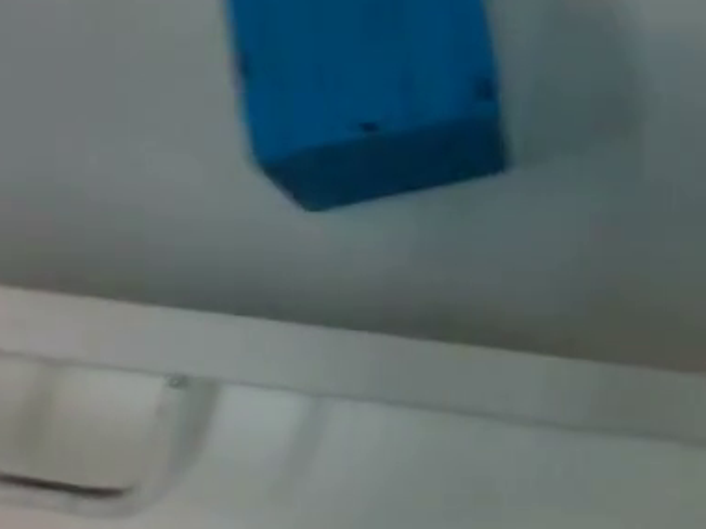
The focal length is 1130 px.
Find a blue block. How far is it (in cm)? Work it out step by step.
Pixel: (366, 71)
Opposite edges: (237, 65), (486, 19)
Span in the image = sqrt((486 - 237)^2 + (65 - 19)^2) = 253 px
Real span ≈ 5.2 cm
Distance = focal length * real span / span in the image = 1130 * 5.2 / 253 = 23.2 cm
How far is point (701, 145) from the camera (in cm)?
28.1
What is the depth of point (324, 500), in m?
0.265
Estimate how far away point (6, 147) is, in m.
0.285
